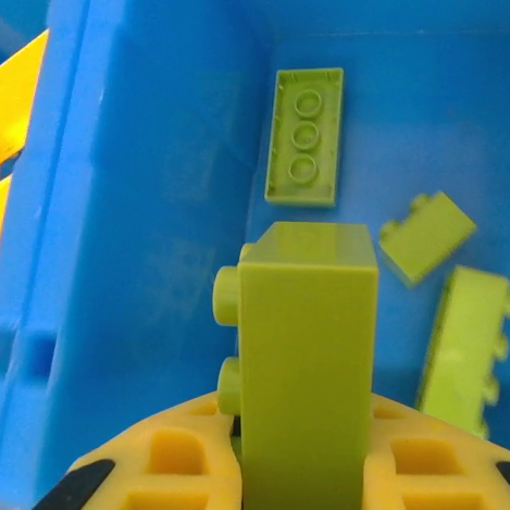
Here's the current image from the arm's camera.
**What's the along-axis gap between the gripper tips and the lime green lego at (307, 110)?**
13.8 centimetres.

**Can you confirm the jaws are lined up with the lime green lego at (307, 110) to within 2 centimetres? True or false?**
False.

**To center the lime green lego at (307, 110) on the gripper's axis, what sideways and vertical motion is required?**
Right by 0.1 centimetres, up by 4.6 centimetres.

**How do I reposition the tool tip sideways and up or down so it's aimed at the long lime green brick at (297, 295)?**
Left by 0.1 centimetres, up by 4.2 centimetres.

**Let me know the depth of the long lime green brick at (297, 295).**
5.8 centimetres.

